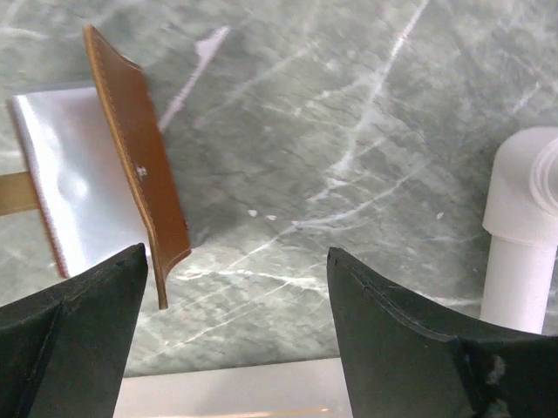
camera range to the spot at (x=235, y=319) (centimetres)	22.5
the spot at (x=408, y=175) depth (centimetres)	20.0
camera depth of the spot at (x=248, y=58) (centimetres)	19.6
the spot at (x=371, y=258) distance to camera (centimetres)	21.0
